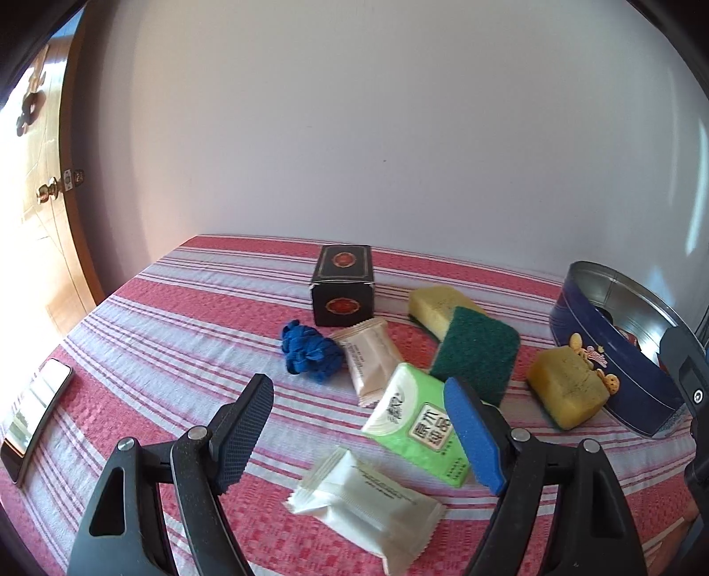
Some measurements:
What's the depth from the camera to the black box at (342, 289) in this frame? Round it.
23 cm
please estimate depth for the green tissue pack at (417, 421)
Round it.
14 cm
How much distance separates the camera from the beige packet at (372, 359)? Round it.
19 cm
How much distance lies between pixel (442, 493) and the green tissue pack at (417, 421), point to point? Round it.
5 cm
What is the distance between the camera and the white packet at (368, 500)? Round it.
11 cm
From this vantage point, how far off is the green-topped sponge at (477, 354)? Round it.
17 cm
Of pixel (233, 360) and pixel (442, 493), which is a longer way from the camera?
pixel (233, 360)
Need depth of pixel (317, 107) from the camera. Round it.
32 cm
